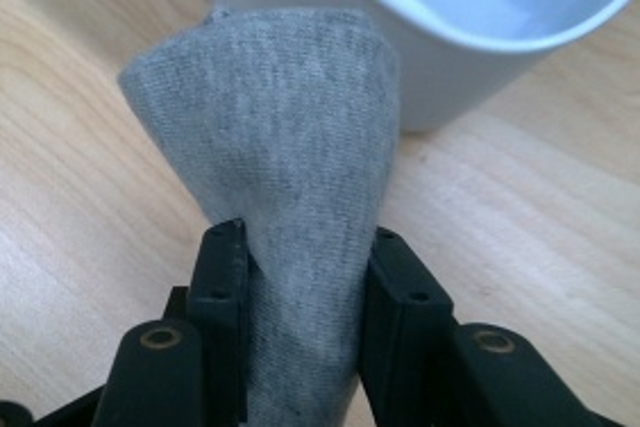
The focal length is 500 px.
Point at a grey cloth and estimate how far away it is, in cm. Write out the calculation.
Position in the image: (264, 91)
Edge pixels: (241, 15), (356, 374)
Apparent size = sqrt((356 - 241)**2 + (374 - 15)**2) = 377 px
Actual size ~ 6.5 cm
Distance = focal length * actual size / apparent size = 500 * 6.5 / 377 = 8.6 cm
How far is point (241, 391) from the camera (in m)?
0.079
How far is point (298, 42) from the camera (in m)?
0.078
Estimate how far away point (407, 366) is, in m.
0.077
